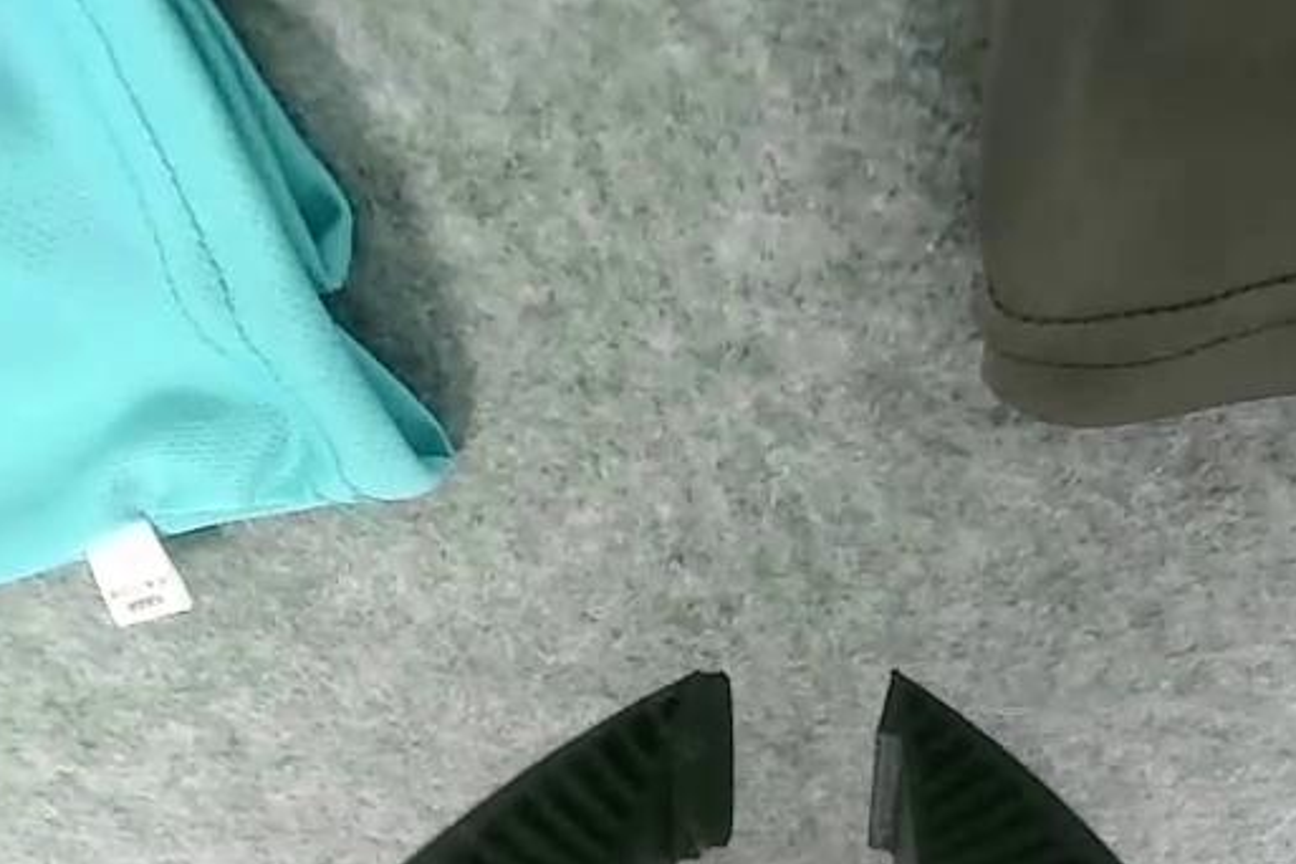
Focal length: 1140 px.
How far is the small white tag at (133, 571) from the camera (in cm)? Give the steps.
Physical span ≈ 1.5 cm
Opposite edges: (114, 533), (156, 616)
Span in the image = √((156 − 114)² + (616 − 533)²) = 93 px
Depth = focal length × physical span ÷ span in the image = 1140 × 1.5 ÷ 93 = 18.4 cm
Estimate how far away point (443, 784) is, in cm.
21.6
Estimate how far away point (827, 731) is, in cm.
20.4
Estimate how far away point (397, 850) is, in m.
0.229
